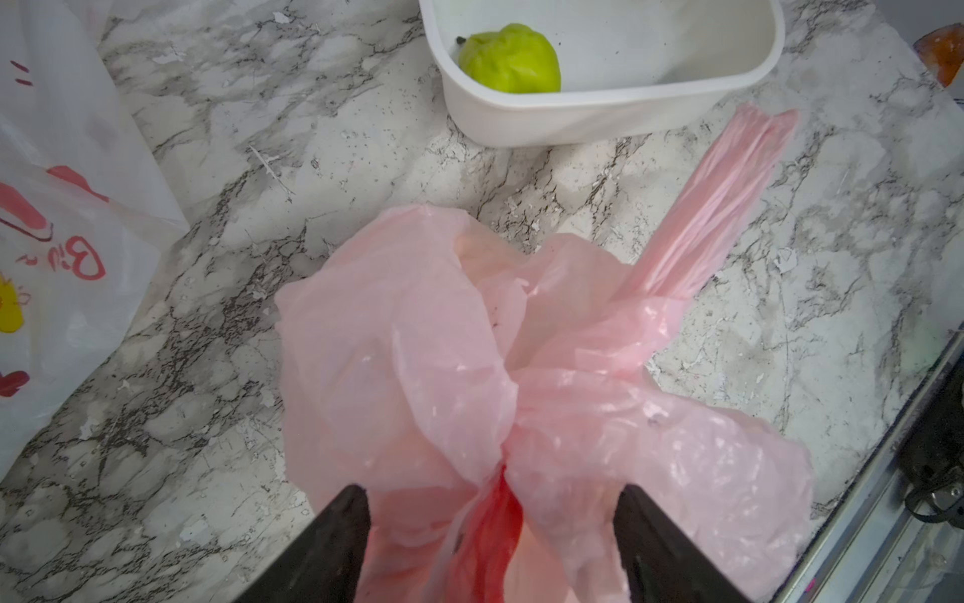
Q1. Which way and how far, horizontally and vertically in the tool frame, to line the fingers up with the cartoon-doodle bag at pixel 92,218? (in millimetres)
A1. Left by 221 millimetres and up by 44 millimetres.

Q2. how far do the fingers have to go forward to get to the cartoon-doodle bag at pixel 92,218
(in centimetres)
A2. 12.7 centimetres.

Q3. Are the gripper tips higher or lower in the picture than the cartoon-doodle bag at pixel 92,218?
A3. Lower.

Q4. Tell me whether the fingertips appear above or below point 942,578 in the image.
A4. Above.

